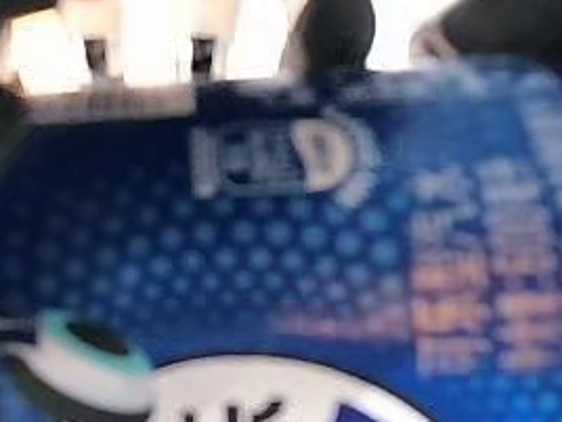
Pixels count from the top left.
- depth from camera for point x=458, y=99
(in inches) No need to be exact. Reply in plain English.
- Point x=458, y=99 appears at a camera distance of 4in.
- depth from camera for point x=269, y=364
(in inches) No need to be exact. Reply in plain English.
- Point x=269, y=364 appears at a camera distance of 3in.
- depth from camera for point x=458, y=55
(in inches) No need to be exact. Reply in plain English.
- Point x=458, y=55 appears at a camera distance of 4in.
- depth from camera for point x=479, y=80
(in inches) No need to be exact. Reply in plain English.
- Point x=479, y=80 appears at a camera distance of 4in.
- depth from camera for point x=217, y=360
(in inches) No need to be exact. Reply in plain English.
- Point x=217, y=360 appears at a camera distance of 3in.
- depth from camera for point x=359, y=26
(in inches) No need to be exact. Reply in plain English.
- Point x=359, y=26 appears at a camera distance of 5in.
